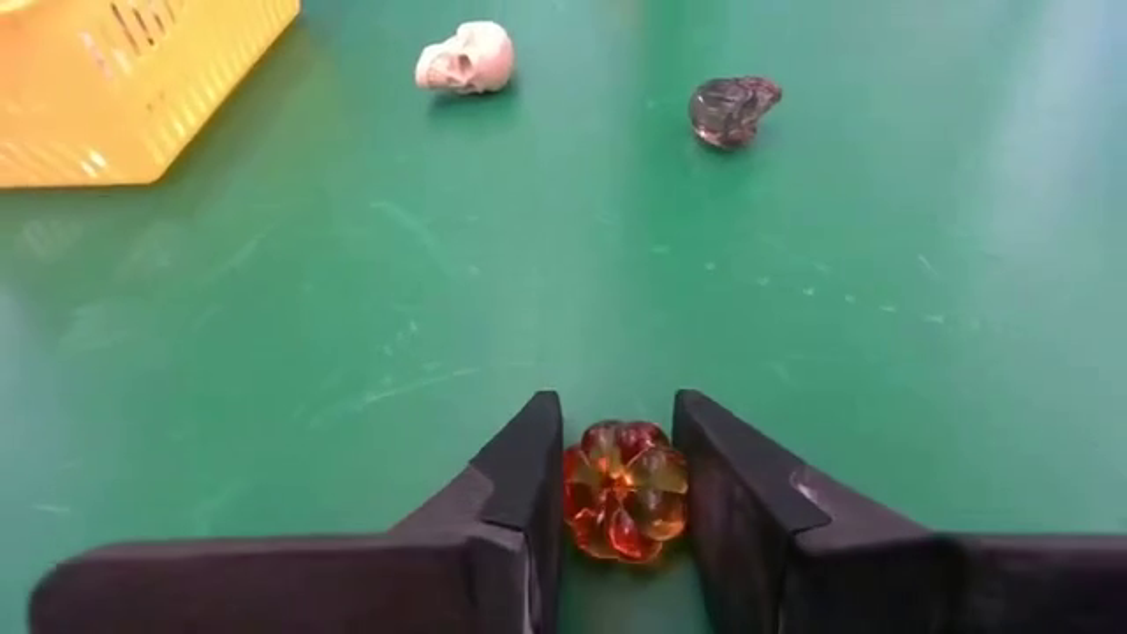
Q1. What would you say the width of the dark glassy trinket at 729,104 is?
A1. 20mm

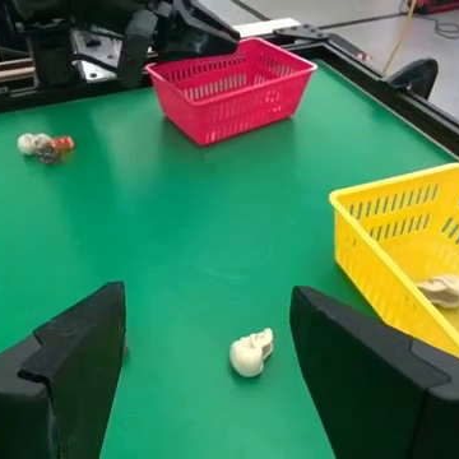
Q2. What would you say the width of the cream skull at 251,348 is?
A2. 26mm

